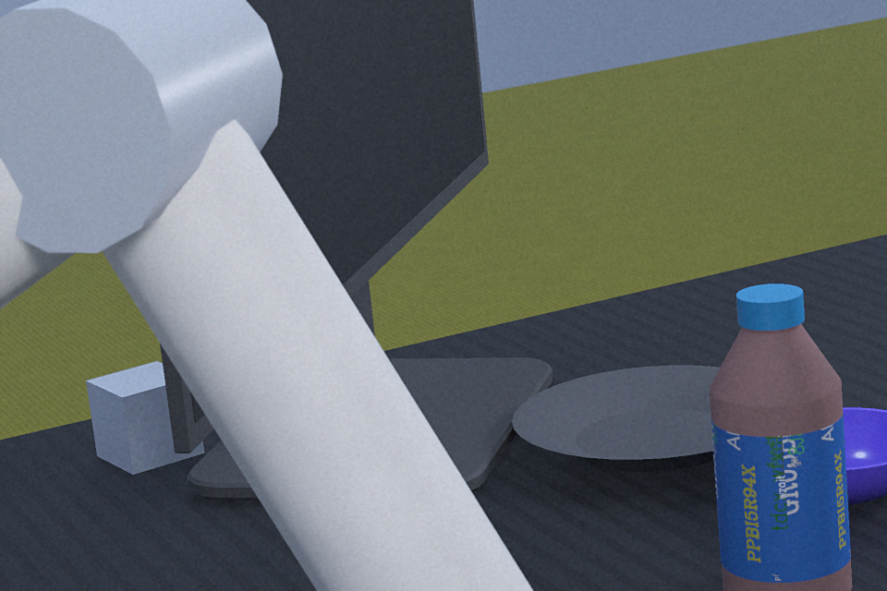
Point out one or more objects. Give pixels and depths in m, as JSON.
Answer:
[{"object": "cube", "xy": [134, 419], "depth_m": 1.316}, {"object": "plate", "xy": [625, 418], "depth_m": 1.320}]

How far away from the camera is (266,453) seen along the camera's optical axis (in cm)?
68.6

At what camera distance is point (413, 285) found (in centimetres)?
448.1

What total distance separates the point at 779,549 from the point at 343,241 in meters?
0.345

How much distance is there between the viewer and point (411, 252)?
15.513 feet

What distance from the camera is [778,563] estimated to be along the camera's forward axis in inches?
41.21

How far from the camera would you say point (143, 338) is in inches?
169.65

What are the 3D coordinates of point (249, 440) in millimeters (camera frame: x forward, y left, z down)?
(688, 58, 43)

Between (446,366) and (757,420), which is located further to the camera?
(446,366)

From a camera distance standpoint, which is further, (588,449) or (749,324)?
(588,449)

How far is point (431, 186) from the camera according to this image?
145.0cm

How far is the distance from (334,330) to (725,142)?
15.776 ft

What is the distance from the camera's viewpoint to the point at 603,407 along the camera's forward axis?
1.331 metres

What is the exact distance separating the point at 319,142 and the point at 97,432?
0.237 m

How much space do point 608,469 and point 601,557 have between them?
12.3 cm

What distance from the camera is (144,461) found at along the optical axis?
52.13 inches

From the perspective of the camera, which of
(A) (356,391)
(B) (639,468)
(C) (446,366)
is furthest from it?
(C) (446,366)

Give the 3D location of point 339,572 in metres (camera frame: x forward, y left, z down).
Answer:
(0.690, 0.031, 0.083)
